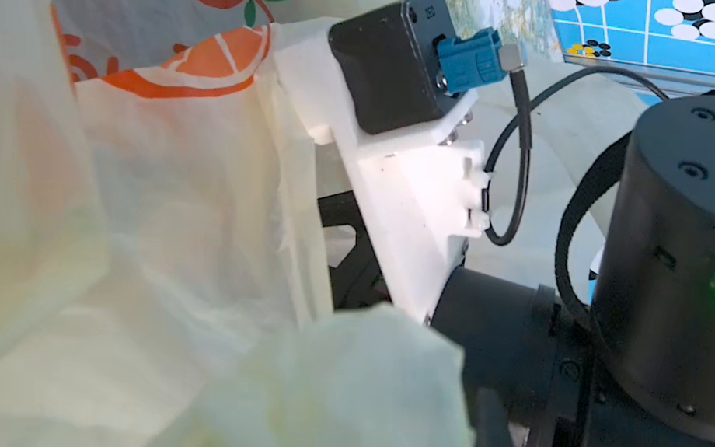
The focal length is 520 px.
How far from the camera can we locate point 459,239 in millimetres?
186

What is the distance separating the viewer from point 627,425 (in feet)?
0.491

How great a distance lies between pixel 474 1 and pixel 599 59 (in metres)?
0.450

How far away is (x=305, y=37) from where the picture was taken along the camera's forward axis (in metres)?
0.146

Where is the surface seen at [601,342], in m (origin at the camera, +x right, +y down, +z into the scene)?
(0.071, 0.032, 0.148)

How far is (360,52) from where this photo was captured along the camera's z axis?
0.137 meters

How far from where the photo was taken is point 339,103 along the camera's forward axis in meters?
0.146

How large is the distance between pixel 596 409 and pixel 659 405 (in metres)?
0.019

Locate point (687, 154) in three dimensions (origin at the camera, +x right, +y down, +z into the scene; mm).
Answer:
(79, -14, 112)

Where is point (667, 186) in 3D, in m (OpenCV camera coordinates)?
(0.069, -0.007, 0.107)

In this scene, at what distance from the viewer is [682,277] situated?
112mm

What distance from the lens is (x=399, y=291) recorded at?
0.165 m

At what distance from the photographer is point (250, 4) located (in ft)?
0.705

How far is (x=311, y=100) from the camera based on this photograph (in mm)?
149
